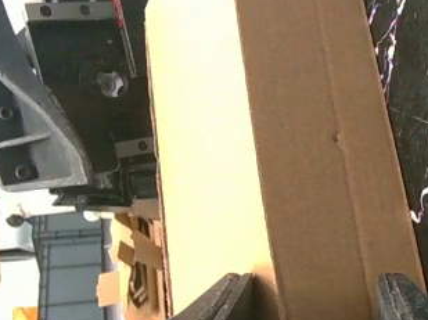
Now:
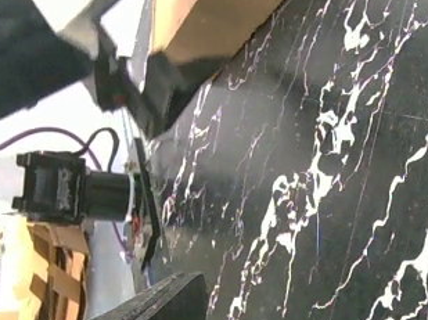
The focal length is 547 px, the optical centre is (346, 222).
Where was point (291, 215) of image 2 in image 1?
hidden
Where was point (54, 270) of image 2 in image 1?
[137, 238]
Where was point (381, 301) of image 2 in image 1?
out of view
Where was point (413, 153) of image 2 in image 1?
out of view
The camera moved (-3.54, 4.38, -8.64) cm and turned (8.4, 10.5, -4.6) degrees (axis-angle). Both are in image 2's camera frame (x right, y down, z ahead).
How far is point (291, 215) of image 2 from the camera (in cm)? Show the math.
Same point in image 1: hidden, so can't triangulate
Depth ≈ 34.2 cm
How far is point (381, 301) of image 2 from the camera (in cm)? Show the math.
Same point in image 1: out of view, so can't triangulate
Depth ≈ 25.9 cm
